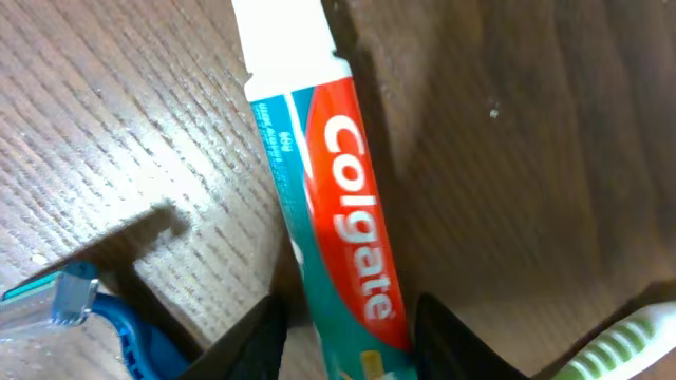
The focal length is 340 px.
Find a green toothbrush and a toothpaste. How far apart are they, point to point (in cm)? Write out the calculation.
Green toothbrush: at (632, 344), depth ~ 10.2 cm
Toothpaste: at (299, 89), depth ~ 6.9 cm
Offset across the image ~ 11.7 cm
Depth offset = 10.2 - 6.9 = 3.3 cm
Distance = sqrt(offset across the image**2 + depth offset**2) = sqrt(11.7**2 + 3.3**2) = 12.2 cm
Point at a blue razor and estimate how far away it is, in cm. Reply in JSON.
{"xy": [45, 306], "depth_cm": 7.4}
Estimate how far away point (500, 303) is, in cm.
10.7
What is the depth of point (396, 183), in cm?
9.3
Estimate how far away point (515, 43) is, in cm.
8.6
